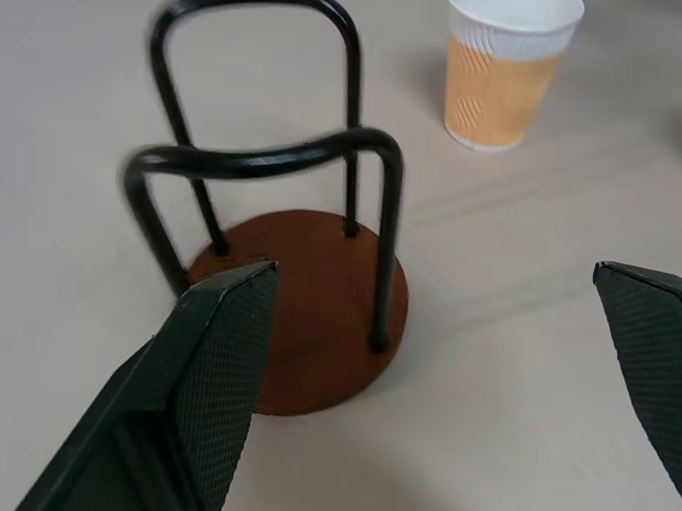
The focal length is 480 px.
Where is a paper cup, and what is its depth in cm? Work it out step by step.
Location: (490, 41)
Endpoints: (447, 59), (558, 62)
Span in the image = sqrt((558 - 447)^2 + (62 - 59)^2) = 111 px
Physical span: about 6.1 cm
Depth = focal length * physical span / span in the image = 480 * 6.1 / 111 = 26.4 cm
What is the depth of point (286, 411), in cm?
18.8
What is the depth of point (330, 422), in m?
0.192
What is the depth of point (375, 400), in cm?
19.9
